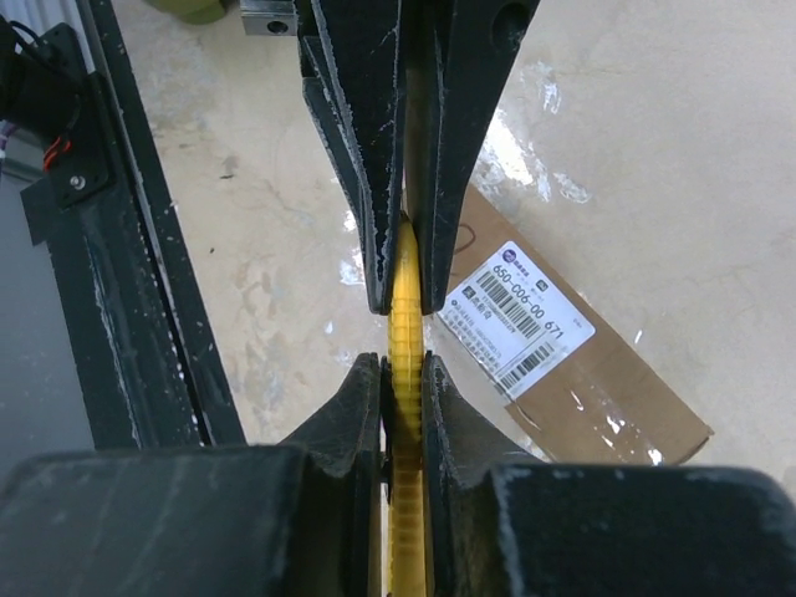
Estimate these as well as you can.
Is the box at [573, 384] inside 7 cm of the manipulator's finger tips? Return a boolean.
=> false
